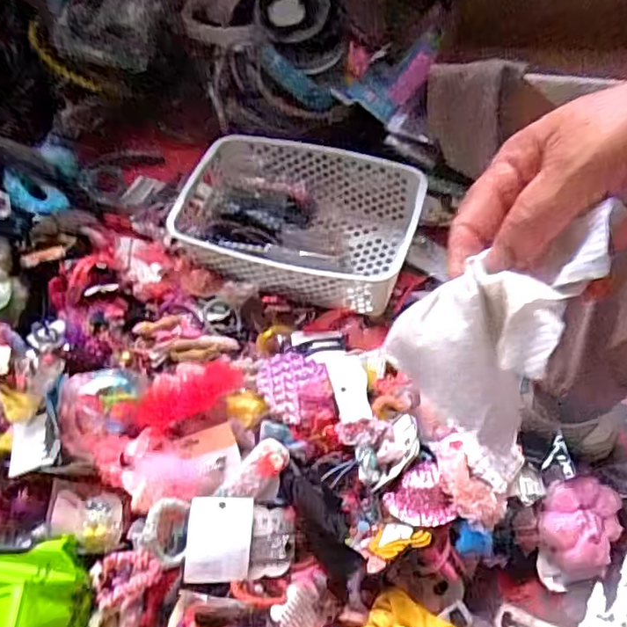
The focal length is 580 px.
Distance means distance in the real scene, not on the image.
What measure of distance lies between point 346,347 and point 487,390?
0.467 meters

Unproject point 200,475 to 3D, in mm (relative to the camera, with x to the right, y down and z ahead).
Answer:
(-107, 153, 552)

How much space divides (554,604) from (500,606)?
0.057m

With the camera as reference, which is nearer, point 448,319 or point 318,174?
point 448,319

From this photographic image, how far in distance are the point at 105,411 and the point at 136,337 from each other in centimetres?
13.2

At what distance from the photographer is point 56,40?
39.73 inches

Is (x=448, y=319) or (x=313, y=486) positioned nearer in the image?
(x=448, y=319)

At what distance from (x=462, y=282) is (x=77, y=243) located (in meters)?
0.680

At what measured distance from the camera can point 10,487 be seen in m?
0.581

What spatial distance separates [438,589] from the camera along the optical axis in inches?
21.69

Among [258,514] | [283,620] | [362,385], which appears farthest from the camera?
[362,385]

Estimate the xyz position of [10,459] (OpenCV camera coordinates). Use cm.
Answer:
(-29.0, 14.1, 57.7)

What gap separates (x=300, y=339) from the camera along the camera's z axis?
728 mm

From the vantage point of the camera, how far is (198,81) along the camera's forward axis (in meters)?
0.971

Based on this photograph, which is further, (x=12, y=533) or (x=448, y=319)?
(x=12, y=533)

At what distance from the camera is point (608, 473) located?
0.629 metres

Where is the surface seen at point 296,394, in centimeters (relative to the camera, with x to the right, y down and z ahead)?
(-1.7, 8.7, 62.5)

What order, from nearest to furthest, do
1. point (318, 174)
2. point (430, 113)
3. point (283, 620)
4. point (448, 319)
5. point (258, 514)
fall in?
1. point (448, 319)
2. point (283, 620)
3. point (258, 514)
4. point (430, 113)
5. point (318, 174)

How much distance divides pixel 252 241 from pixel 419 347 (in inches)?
22.47

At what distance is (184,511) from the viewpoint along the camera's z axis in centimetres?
53.8

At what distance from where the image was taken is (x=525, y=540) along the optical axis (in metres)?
0.554

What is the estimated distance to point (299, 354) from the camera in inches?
26.99

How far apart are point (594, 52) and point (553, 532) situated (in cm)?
86.4
